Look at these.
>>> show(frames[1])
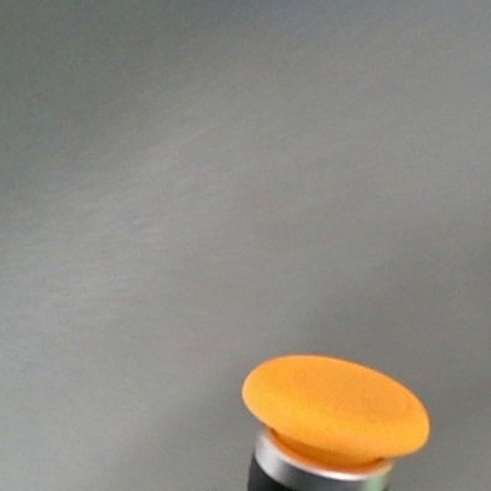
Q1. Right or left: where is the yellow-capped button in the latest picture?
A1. Right.

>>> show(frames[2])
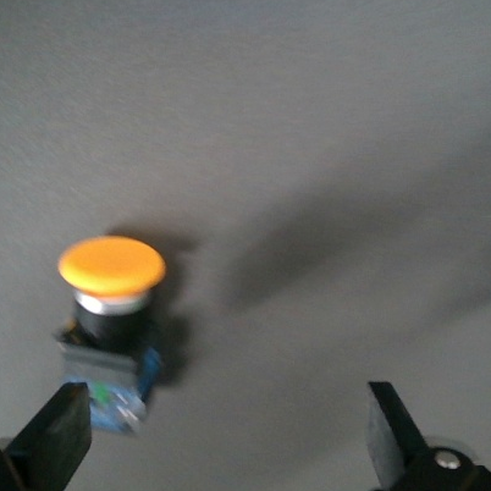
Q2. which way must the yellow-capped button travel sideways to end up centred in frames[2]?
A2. Right.

